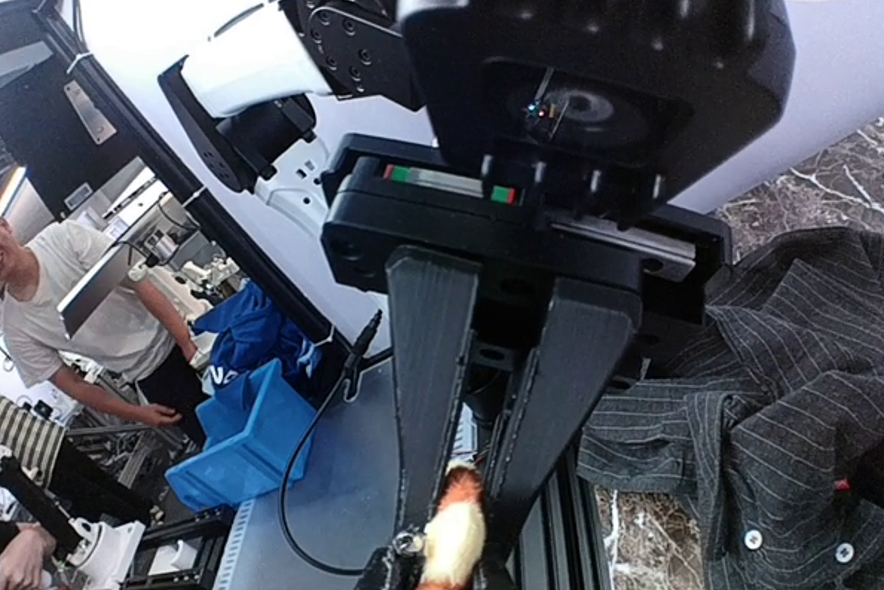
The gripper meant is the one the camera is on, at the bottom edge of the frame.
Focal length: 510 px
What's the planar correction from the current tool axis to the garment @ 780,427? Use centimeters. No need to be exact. right: 18 cm; down: 7 cm
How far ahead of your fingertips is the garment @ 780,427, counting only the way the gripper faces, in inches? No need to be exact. approx. 4 in
